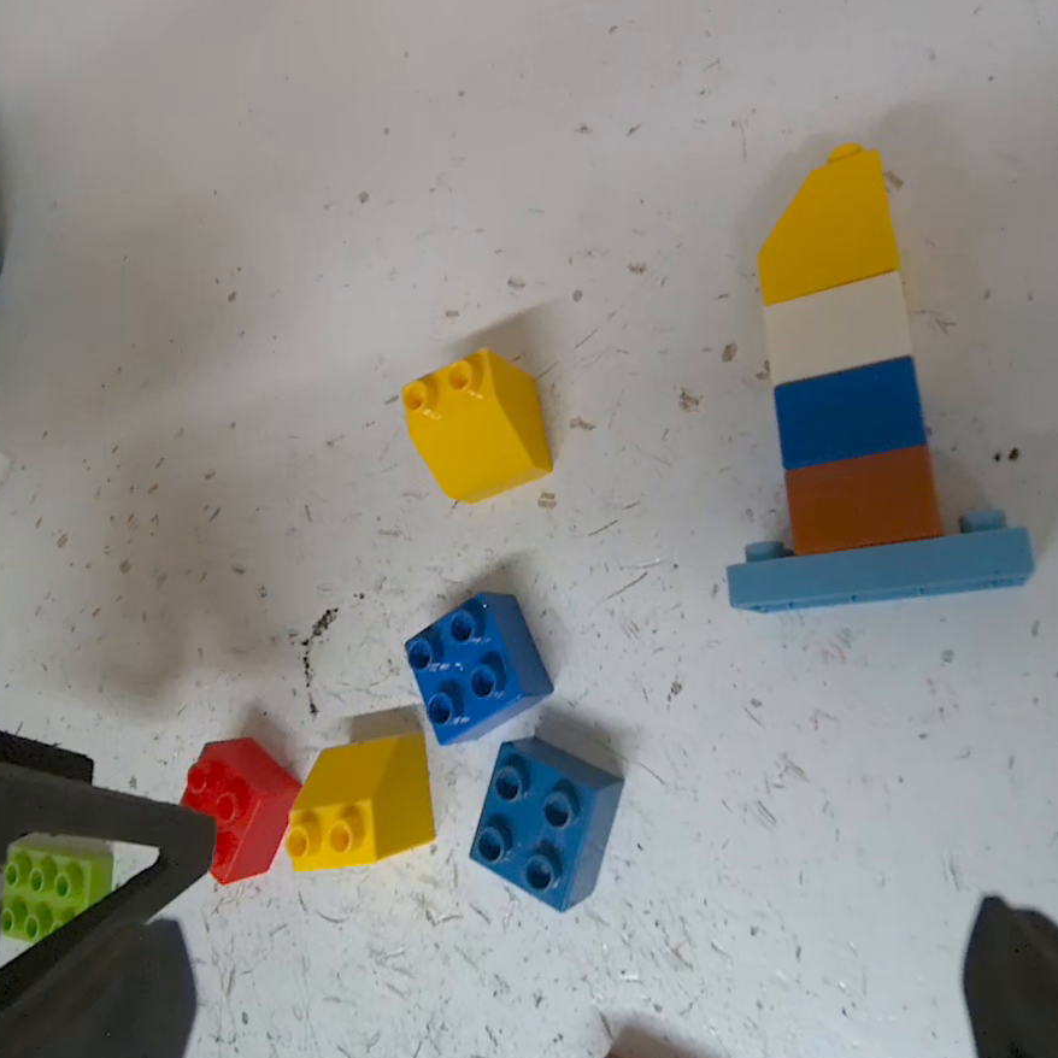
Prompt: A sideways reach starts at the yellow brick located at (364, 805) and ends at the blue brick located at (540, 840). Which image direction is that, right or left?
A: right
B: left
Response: A

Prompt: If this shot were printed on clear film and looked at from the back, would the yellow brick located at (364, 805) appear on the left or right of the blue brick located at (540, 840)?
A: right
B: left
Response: A

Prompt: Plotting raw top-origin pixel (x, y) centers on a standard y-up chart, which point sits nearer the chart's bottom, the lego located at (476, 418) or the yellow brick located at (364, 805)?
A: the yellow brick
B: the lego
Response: B

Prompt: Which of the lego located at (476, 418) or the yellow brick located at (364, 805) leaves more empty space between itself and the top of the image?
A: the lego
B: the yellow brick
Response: B

